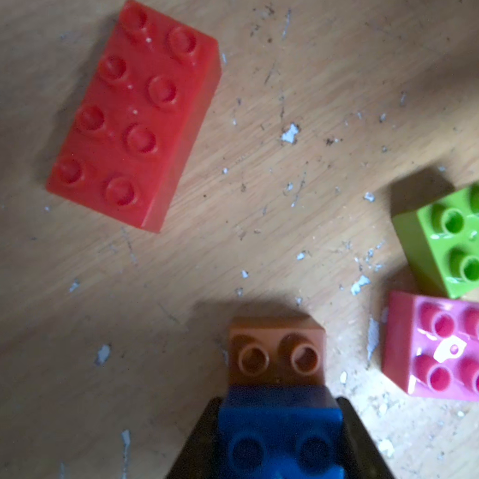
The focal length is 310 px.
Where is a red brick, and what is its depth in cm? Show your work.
Position in the image: (134, 114)
Edge pixels: (100, 212), (180, 22)
Apparent size = √((180 − 100)² + (212 − 22)²) = 206 px
Physical size ≈ 5.9 cm
Distance = focal length × physical size ÷ apparent size = 310 × 5.9 ÷ 206 = 8.9 cm
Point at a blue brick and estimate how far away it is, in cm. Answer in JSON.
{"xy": [280, 450], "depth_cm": 7.3}
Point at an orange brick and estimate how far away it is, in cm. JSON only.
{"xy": [278, 354], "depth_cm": 9.3}
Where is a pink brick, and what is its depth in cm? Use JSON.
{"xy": [443, 346], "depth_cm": 10.4}
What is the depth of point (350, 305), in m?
0.12
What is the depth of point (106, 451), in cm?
10.8
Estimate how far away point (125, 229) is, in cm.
11.1
